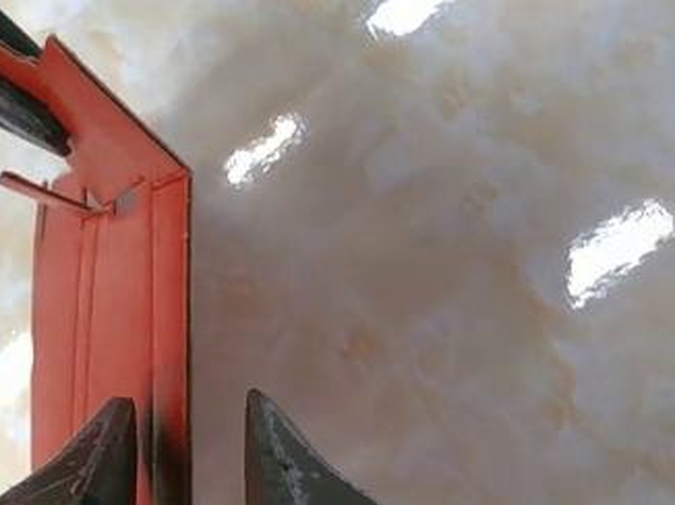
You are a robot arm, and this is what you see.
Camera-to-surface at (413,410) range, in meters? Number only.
0.249
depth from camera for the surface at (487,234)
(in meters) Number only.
0.242
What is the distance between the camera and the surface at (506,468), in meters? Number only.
0.237
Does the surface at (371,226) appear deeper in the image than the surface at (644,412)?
yes
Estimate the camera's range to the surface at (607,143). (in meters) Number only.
0.229
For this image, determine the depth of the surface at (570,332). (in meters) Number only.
0.231
